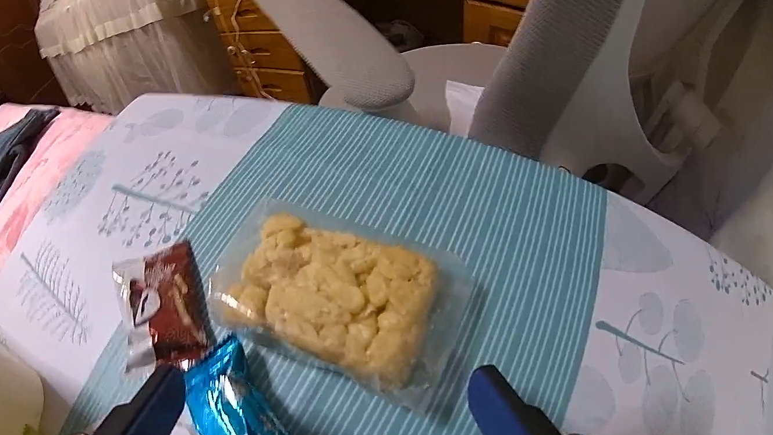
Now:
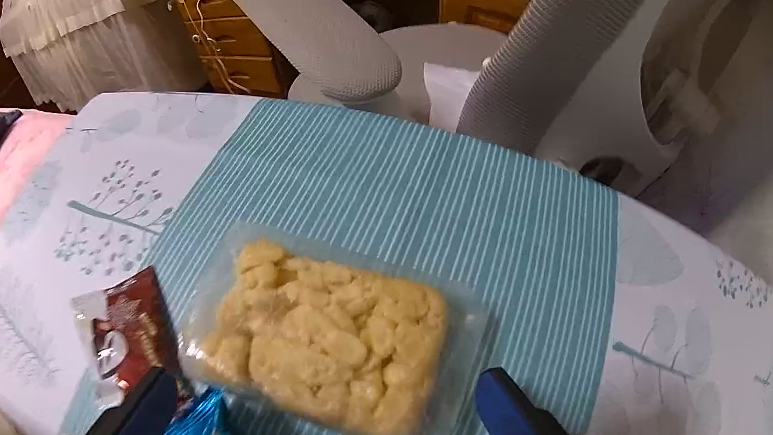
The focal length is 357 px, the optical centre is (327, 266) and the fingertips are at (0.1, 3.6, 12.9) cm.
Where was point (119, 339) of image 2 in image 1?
[154, 295]
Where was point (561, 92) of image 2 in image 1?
[558, 101]
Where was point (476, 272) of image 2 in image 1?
[469, 250]
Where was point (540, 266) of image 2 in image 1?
[527, 249]
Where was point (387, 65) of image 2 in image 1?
[402, 77]
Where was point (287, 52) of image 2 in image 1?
[316, 67]
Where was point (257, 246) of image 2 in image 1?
[280, 216]
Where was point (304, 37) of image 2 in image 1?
[329, 51]
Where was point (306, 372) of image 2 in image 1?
[312, 313]
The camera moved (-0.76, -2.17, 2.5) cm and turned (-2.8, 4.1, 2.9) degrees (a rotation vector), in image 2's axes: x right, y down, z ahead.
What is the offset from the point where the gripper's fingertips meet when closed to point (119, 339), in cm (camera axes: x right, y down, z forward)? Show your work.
In image 1: (154, 295)
Lens distortion: too large to triangulate
Depth by eye ≈ 14.2 cm
Right of the camera ≈ -9.6 cm
Down from the camera ≈ 3.4 cm
Offset = (right, down, depth) - fingertips = (-9.6, 3.4, 14.2) - (0.1, 3.6, 12.9) = (-9.7, -0.2, 1.3) cm
Between the fingers? no
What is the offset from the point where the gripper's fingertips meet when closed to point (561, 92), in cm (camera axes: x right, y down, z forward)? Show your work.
In image 1: (558, 101)
Lens distortion: too large to triangulate
Depth by eye ≈ 16.8 cm
Right of the camera ≈ 14.7 cm
Down from the camera ≈ -10.9 cm
Offset = (right, down, depth) - fingertips = (14.7, -10.9, 16.8) - (0.1, 3.6, 12.9) = (14.6, -14.5, 3.9) cm
Between the fingers? no
